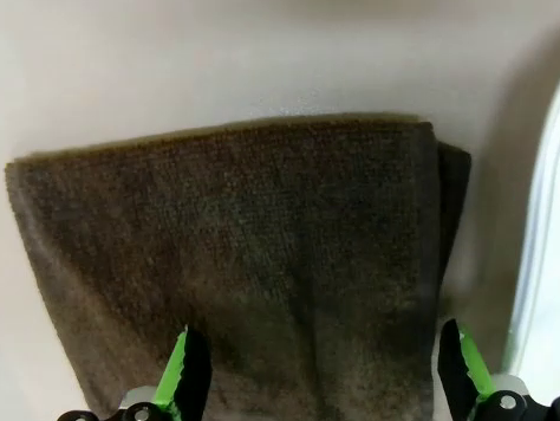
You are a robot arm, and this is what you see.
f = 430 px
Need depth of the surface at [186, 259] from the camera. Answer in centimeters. 14.4
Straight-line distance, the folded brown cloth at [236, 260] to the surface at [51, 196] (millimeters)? 75
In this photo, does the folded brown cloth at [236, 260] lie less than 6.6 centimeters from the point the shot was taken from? No.
